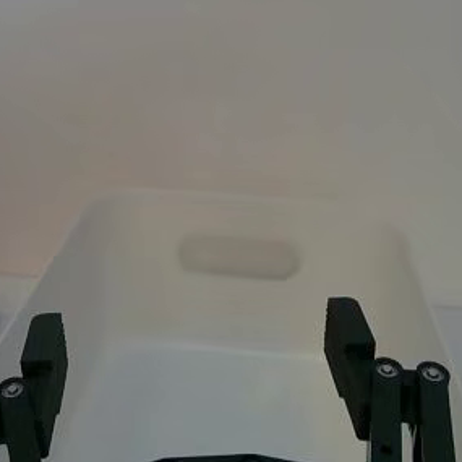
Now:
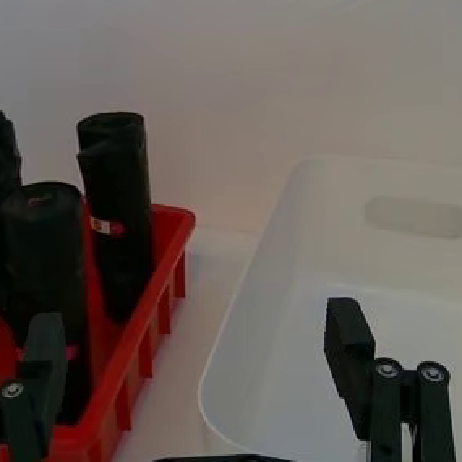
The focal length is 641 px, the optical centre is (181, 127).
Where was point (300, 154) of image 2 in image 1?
[110, 186]
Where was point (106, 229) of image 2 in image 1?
out of view
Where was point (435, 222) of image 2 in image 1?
[257, 263]
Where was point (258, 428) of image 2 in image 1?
out of view
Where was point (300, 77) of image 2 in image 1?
[102, 95]
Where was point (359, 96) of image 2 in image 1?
[170, 116]
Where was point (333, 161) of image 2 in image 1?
[137, 197]
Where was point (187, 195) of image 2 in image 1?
out of view
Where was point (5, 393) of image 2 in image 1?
on the gripper
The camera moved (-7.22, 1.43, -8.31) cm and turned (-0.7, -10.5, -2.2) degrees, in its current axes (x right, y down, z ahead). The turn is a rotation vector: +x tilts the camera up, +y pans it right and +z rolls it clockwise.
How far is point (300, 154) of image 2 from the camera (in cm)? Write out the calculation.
Match in image 1: (110, 186)
Lens distortion: small
Without the rotation = (110, 186) rotated by (0.7, 10.5, 2.2) degrees = (226, 177)
Shift in x = 226 - 300 = -74 px
Pixels from centre = 226 - 181 = 45 px
Depth = (focal length · move right - pixels from centre · move ahead) / shift = (641 · (-7.22) - 45 · (-8.31)) / (-74) = (-4628.02 - (-373.95)) / (-74) = -4254.07 / (-74) = 57.5 cm
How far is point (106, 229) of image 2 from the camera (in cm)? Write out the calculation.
Match in image 1: out of view, so can't triangulate
Depth by eye ≈ 45.1 cm
